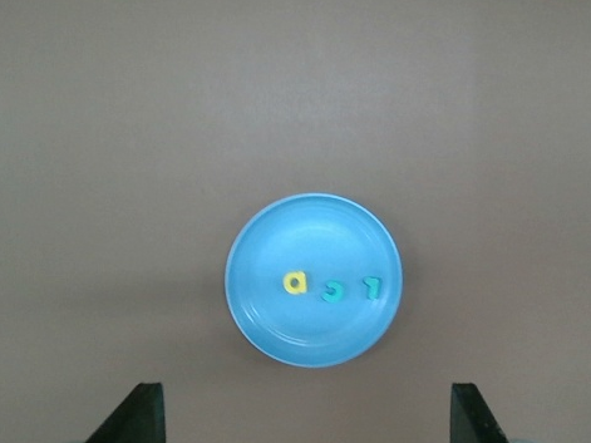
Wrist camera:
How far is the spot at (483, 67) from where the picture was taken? 21.8 inches
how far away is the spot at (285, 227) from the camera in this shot 22.1 inches
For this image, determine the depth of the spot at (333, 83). 21.8 inches
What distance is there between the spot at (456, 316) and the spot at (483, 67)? 11.9 inches
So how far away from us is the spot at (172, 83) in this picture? 21.7 inches
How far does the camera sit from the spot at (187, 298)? 22.5 inches
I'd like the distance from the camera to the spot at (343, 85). 21.8 inches
